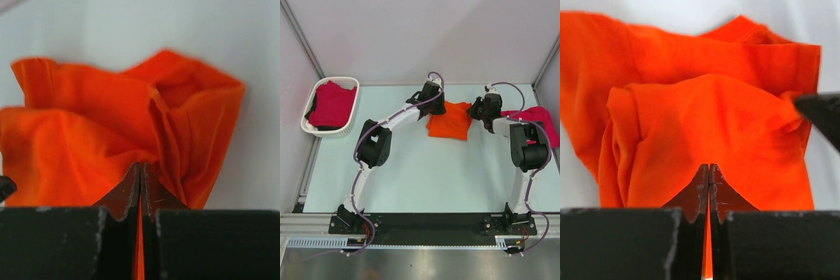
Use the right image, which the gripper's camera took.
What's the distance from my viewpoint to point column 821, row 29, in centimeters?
27.4cm or so.
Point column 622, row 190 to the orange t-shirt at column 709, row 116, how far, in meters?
Around 0.083m.
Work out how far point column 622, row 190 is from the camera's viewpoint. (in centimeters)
The camera is 16.1cm from point column 622, row 190.
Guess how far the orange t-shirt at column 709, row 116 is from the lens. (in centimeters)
Roughly 18.2cm from the viewpoint.
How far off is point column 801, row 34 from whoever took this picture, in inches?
Point column 801, row 34 sits about 10.4in away.
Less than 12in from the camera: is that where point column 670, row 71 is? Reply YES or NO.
YES
